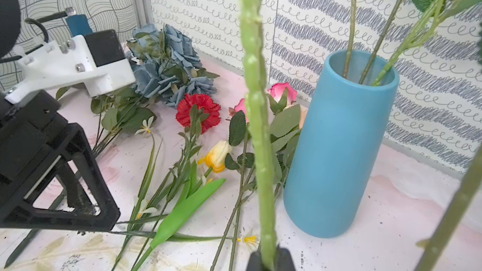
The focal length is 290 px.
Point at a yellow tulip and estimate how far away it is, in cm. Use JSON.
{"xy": [215, 157], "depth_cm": 40.7}
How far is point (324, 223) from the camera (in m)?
0.345
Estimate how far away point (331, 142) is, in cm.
28.4
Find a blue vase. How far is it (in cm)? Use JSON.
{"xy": [349, 113], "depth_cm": 26.1}
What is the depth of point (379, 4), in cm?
44.6
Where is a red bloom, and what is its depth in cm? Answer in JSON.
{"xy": [201, 101], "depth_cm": 46.2}
